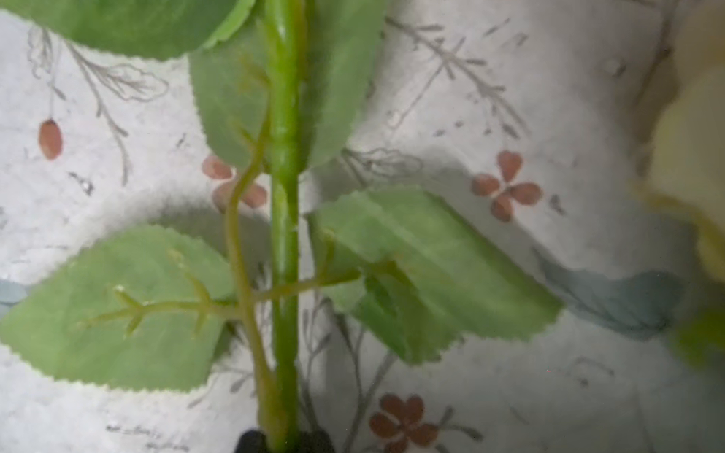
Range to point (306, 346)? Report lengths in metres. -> ~0.10 metres
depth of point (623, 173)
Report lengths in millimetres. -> ~101 millimetres
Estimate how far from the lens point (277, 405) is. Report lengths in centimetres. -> ~9 centimetres
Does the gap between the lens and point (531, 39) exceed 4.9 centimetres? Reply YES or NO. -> YES
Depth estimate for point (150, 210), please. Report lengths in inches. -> ~4 inches
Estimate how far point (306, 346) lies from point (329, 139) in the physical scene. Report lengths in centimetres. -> ~4 centimetres
